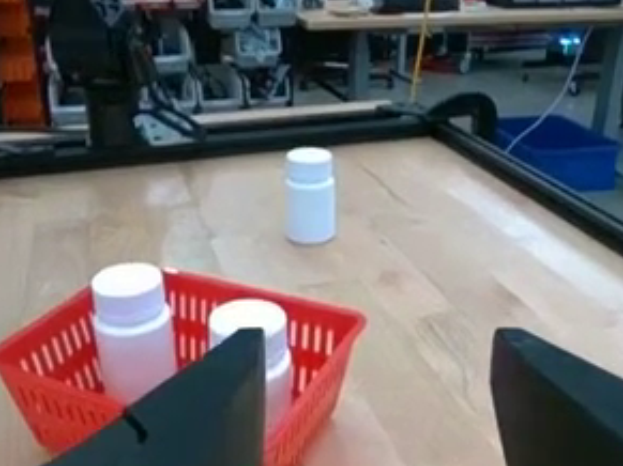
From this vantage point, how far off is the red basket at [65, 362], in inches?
13.9 inches.

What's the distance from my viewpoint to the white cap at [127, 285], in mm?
344 millimeters.

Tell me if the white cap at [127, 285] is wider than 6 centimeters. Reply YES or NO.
NO.

